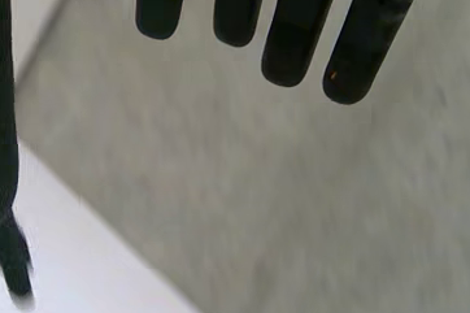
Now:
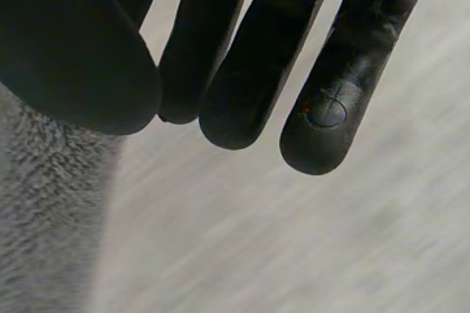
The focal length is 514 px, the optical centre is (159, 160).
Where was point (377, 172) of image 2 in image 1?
out of view
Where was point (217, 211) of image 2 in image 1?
[371, 210]
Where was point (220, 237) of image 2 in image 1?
[381, 232]
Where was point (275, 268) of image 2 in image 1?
[442, 247]
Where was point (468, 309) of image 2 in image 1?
out of view
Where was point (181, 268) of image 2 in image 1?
[353, 267]
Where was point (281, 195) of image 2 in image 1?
[427, 182]
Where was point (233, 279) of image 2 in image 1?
[405, 267]
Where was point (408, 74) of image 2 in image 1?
out of view
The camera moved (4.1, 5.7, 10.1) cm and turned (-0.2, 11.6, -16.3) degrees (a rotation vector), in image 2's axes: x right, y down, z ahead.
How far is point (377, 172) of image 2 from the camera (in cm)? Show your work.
In image 1: out of view, so can't triangulate
Estimated depth ≈ 53.6 cm
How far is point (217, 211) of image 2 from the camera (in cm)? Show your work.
In image 1: (371, 210)
Lens distortion: small
Corrected for the turn = (371, 210) rotated by (0.2, -11.6, 16.3) degrees = (238, 246)
Shift in y = 246 - 211 = 35 px
Pixels from centre = 246 - 160 = 86 px
Depth = (focal length × move down - pixels from centre × move ahead) / shift = (514 × 5.7 - 86 × 10.1) / 35 = (2929.8 - 868.6) / 35 = 2061.2 / 35 = 58.9 cm
